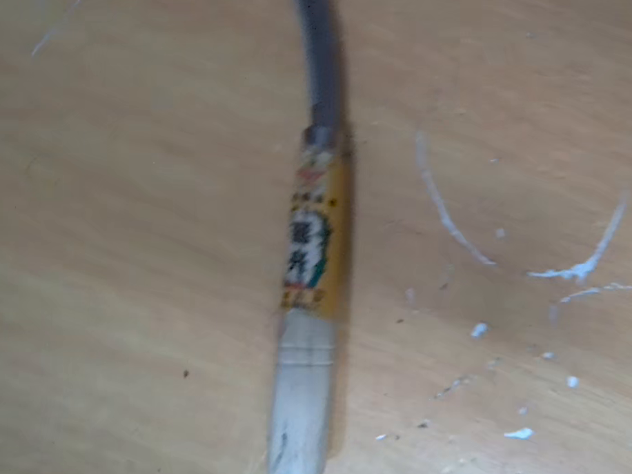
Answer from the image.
real distance the spot at (354,232) to the spot at (70,208)	13.2 centimetres.
Euclidean the spot at (519,34)–the spot at (370,439)	18.4 centimetres.
deeper of the spot at (415,76) and the spot at (70,208)	The spot at (70,208).
the spot at (197,49) ↔ the spot at (8,227) distance	11.6 centimetres.
camera-to-spot at (8,227) distance	26.5 centimetres.
nearer the camera, the spot at (197,49) or the spot at (354,232)	The spot at (354,232).
